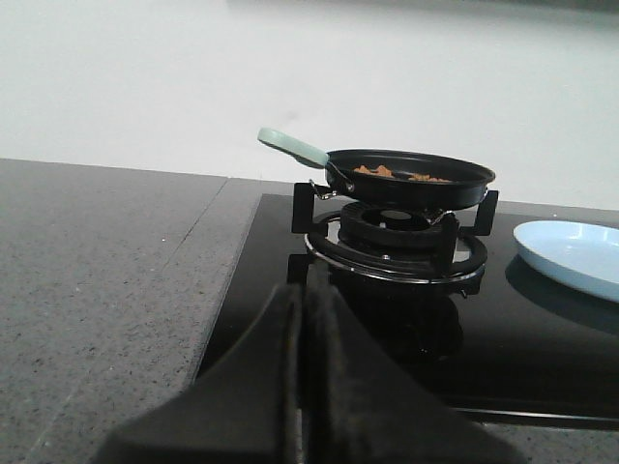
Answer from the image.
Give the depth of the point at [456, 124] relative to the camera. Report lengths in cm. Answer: approximately 71.9 centimeters
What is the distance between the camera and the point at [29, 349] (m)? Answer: approximately 0.282 meters
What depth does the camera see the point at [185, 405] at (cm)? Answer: approximately 6.5 centimeters
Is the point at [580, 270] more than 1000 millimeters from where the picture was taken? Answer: no
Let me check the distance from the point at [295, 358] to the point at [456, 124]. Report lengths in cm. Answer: approximately 68.0 centimeters
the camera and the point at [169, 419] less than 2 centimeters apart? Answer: no
